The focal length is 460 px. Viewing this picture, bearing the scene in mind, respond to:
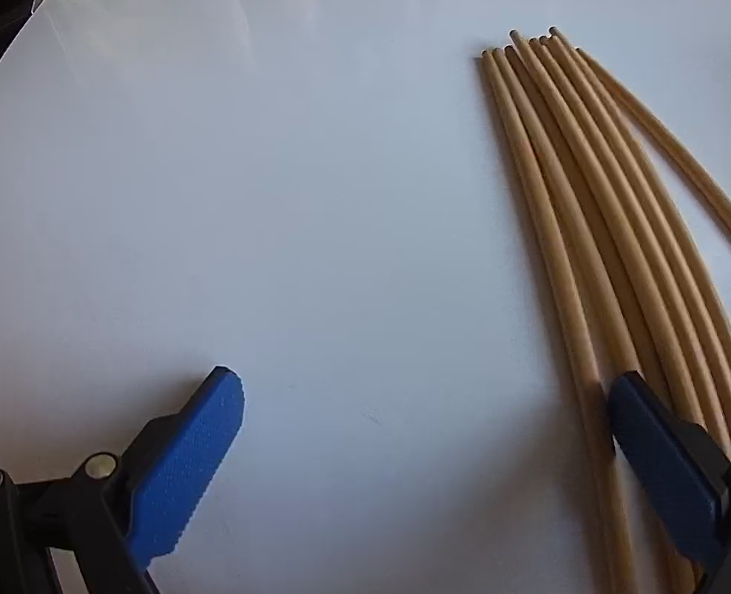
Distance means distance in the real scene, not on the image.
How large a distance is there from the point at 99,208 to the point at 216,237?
0.061 meters

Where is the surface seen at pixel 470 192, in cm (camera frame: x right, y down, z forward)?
(3.4, -3.4, 14.3)

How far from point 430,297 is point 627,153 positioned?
8.9cm

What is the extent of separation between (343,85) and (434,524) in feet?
0.526

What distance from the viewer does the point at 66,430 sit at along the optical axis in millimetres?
124

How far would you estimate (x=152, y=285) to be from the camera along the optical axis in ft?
0.463

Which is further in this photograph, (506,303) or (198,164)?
(198,164)

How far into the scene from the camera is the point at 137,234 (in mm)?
150

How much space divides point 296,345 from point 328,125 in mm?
84

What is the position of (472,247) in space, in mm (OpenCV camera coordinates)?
(33, -15, 135)

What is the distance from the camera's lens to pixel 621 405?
0.099 metres

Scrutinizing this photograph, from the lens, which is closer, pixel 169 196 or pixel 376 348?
pixel 376 348

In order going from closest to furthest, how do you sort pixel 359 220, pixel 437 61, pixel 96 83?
pixel 359 220 < pixel 437 61 < pixel 96 83

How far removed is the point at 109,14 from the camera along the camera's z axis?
23.0cm

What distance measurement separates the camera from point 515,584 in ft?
0.316

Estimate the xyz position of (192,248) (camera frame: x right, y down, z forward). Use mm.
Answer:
(-59, -15, 145)

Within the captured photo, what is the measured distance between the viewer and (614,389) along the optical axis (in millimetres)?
103

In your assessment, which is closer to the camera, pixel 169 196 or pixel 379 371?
pixel 379 371

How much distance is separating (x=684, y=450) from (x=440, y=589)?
6.9cm

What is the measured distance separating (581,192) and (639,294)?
41 mm

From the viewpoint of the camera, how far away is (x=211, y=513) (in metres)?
0.112

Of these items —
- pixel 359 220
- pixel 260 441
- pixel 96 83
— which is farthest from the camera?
pixel 96 83

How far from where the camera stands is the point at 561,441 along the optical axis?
11.0 cm
